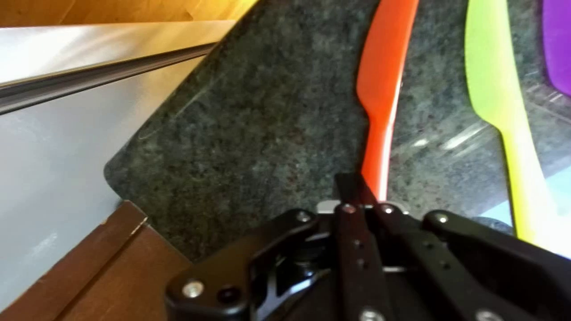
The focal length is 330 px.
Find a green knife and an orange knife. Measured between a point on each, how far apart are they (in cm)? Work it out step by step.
Green knife: pixel (495, 84), depth ≈ 17.0 cm
Orange knife: pixel (386, 76), depth ≈ 17.4 cm
Difference in the image plane ≈ 5.6 cm
Depth difference = 17.4 − 17.0 = 0.4 cm
Straight-line distance = √(difference in the image plane² + depth difference²) = √(5.6² + 0.4²) = 5.6 cm
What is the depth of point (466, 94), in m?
0.176
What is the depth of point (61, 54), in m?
0.330
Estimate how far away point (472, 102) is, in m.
0.177
